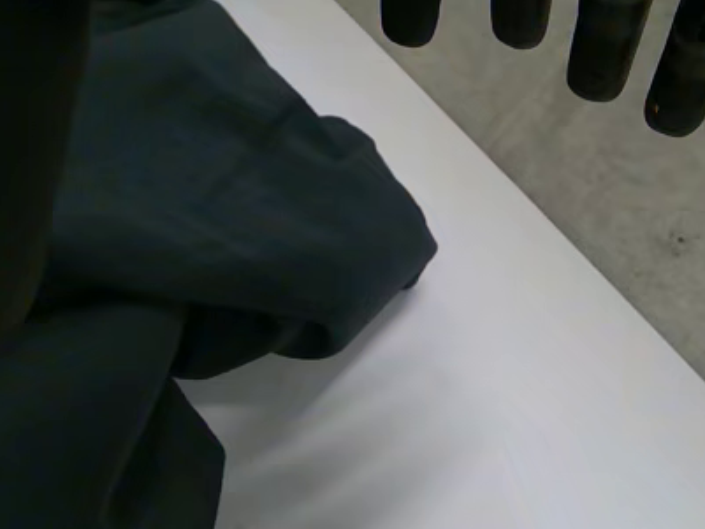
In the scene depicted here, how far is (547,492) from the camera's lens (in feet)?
1.240

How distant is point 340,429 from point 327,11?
579 millimetres

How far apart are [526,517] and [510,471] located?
0.088ft

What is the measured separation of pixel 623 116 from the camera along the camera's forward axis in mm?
654

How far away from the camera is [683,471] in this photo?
0.487 m

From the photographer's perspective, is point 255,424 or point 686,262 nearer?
point 255,424

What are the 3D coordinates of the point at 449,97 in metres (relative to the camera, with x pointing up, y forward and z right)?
(0.183, 0.764, 0.107)

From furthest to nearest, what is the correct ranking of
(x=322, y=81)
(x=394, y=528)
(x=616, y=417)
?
(x=322, y=81) → (x=616, y=417) → (x=394, y=528)

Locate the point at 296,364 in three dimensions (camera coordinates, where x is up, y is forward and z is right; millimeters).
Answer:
(-51, 349, -28)

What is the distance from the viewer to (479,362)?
436 millimetres

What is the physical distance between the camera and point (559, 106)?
27.19 inches

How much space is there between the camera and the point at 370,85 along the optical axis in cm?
69.4

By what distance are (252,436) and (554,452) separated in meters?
0.202

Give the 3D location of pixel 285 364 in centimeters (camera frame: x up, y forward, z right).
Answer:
(-5.0, 34.6, -3.3)

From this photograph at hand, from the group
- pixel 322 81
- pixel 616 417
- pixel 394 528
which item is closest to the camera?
pixel 394 528

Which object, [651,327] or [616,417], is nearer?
[616,417]

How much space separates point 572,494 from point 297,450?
0.179 metres

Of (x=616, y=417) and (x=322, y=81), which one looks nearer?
(x=616, y=417)

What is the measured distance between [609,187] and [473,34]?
217 millimetres

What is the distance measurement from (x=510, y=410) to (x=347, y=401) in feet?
0.398

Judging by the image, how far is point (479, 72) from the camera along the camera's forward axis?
738 millimetres

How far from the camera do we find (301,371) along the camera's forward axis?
34.7 cm

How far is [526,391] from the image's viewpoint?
0.442 meters
